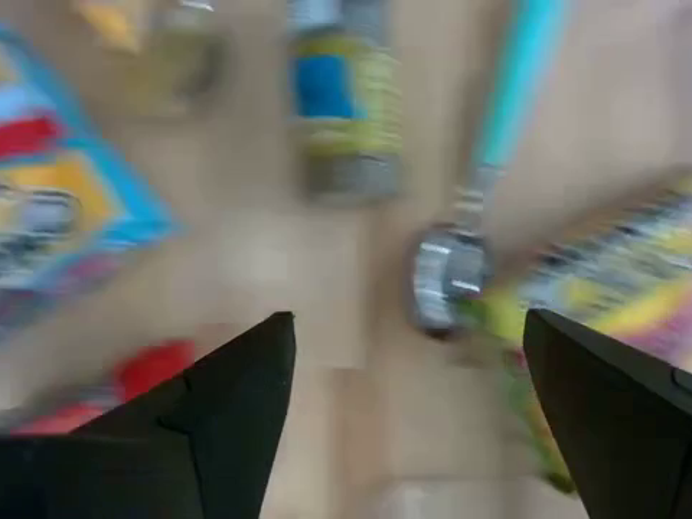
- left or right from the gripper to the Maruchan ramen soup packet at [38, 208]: Left.
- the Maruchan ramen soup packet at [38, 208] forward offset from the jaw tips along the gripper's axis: 2.9 inches.
